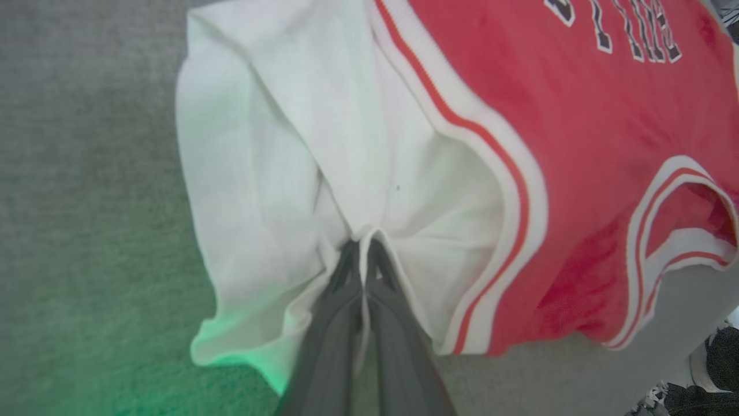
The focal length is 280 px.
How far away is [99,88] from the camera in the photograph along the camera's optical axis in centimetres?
7.0

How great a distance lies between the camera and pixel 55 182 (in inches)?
2.54

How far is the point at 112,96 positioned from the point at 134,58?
0.012 m

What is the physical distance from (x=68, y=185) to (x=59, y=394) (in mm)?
48

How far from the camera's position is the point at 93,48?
0.232 ft

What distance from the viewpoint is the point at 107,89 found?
0.230 feet

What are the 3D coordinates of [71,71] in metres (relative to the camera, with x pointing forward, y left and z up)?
(0.068, 0.076, 0.033)

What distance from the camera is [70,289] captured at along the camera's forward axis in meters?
0.061

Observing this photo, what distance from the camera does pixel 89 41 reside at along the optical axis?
71mm

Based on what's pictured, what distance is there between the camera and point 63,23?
7.0cm

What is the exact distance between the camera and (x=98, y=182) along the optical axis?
0.066 metres

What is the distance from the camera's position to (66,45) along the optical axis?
0.069 metres

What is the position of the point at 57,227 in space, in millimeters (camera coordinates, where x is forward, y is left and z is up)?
(63, 73, -7)

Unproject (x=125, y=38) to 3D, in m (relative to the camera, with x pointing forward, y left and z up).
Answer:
(0.074, 0.066, 0.044)
